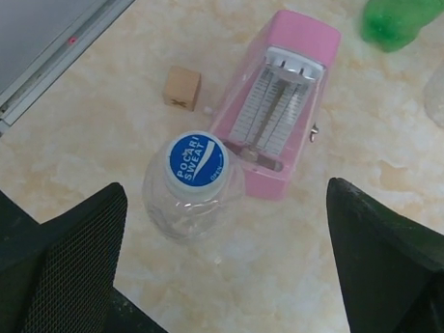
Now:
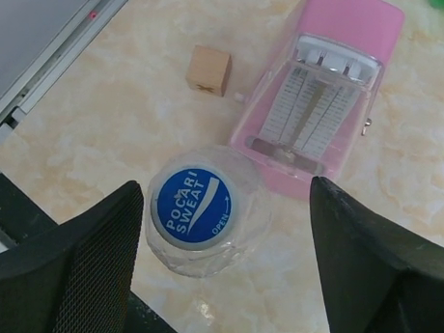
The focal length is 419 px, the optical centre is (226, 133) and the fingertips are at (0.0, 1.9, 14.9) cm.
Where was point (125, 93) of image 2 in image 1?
[106, 106]
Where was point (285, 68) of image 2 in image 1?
[255, 72]
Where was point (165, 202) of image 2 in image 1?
[175, 158]
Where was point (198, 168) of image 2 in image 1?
[199, 134]
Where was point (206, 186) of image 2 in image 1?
[206, 147]
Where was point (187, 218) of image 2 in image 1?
[192, 169]
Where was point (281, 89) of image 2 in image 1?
[251, 91]
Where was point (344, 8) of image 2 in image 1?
[299, 27]
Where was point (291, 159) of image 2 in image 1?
[254, 157]
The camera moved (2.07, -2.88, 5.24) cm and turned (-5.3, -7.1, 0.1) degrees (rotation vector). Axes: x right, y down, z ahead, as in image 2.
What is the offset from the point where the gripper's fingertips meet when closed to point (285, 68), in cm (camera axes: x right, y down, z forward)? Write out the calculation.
In image 1: (255, 72)
Lens distortion: small
Corrected for the turn = (255, 72) rotated by (5.3, 7.1, -0.1) degrees = (309, 30)
Shift in y = 30 - 68 = -38 px
Pixels from centre = 30 - 133 = -103 px
Depth = (focal length × move down - pixels from centre × move ahead) / shift = (419 × (-2.88) - (-103) × 5.24) / (-38) = (-1206.72 - (-539.72)) / (-38) = -667 / (-38) = 17.6 cm
Right of the camera = (x - centre x) × depth / focal length = (285 - 226) × 17.6 / 419 = 2.5 cm
Down from the camera = (y - centre y) × depth / focal length = (68 - 133) × 17.6 / 419 = -2.7 cm
From the fingertips = (right, down, depth) - fingertips = (2.5, -2.7, 17.6) - (0.0, 1.9, 14.9) = (2.5, -4.6, 2.7) cm
Between the fingers? no
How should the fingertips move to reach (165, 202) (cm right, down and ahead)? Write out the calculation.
In image 1: (175, 158)
Lens distortion: small
Corrected for the turn = (175, 158) rotated by (5.3, 7.1, -0.1) degrees = (227, 119)
Shift in y = 119 - 202 = -83 px
Pixels from centre = 119 - 133 = -14 px
Depth = (focal length × move down - pixels from centre × move ahead) / shift = (419 × (-2.88) - (-14) × 5.24) / (-83) = (-1206.72 - (-73.36)) / (-83) = -1133.36 / (-83) = 13.7 cm
Right of the camera = (x - centre x) × depth / focal length = (165 - 226) × 13.7 / 419 = -2.0 cm
Down from the camera = (y - centre y) × depth / focal length = (202 - 133) × 13.7 / 419 = 2.3 cm
From the fingertips = (right, down, depth) - fingertips = (-2.0, 2.3, 13.7) - (0.0, 1.9, 14.9) = (-2.0, 0.4, -1.2) cm
Between the fingers? maybe
